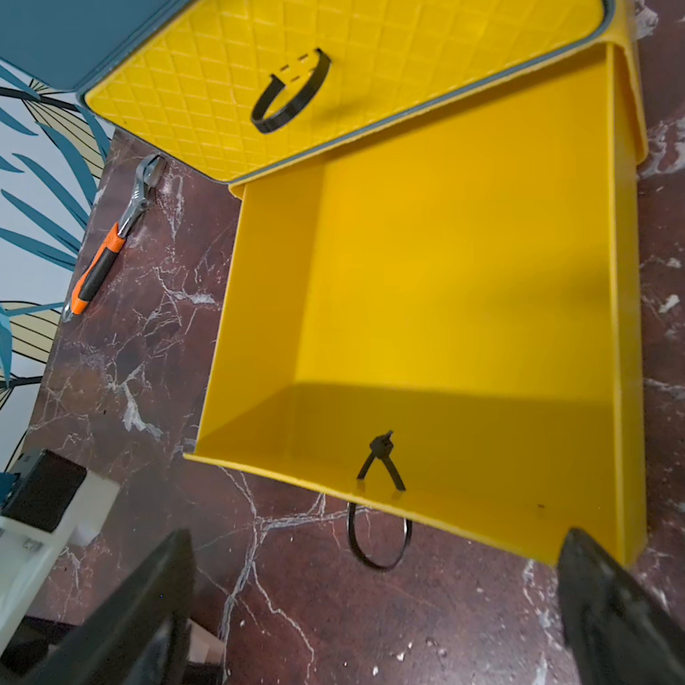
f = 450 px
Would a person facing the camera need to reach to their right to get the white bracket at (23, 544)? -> yes
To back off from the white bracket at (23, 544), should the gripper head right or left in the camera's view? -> right
